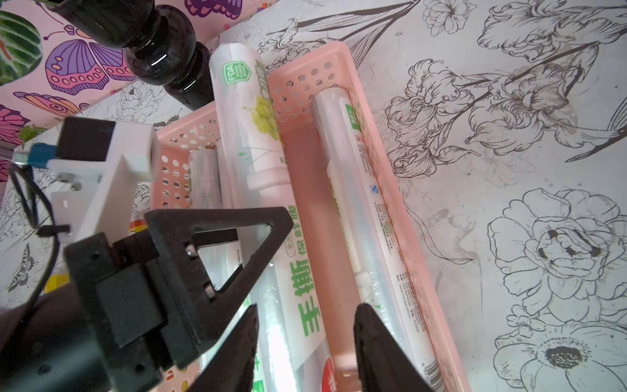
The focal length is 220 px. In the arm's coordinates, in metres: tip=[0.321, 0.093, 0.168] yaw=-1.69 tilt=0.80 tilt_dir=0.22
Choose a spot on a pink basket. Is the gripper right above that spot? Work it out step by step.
Pink basket: pixel (323, 70)
Spot straight below the gripper: (356, 284)
Gap right in the picture ≈ -0.017 m
Gap up in the picture ≈ 0.206 m
Picture right, in the arm's axes = (cos(yaw), sin(yaw)) = (cos(-1.69), sin(-1.69)) = (-0.119, -0.993)
Picture up, in the arm's axes = (-sin(yaw), cos(yaw)) = (0.993, -0.119)
Move = gap right × picture right + gap up × picture up = -0.017 × (-0.119, -0.993) + 0.206 × (0.993, -0.119) = (0.207, -0.008) m
Goal = tip + move = (0.321, 0.093) + (0.207, -0.008) = (0.528, 0.085) m
Distance to move = √(0.207² + (-0.008)²) = 0.207 m
Lined up (within 0.02 m)? 0.207 ≥ 0.02, so no
